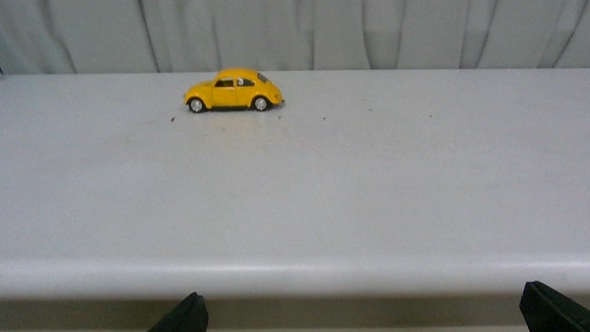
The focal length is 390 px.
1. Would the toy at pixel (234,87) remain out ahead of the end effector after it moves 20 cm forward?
Yes.
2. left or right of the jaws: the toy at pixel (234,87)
Left.
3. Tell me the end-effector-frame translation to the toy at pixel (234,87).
Left: 10.7 cm, down: 4.1 cm, forward: 40.5 cm.
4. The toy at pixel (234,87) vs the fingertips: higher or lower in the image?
Higher.
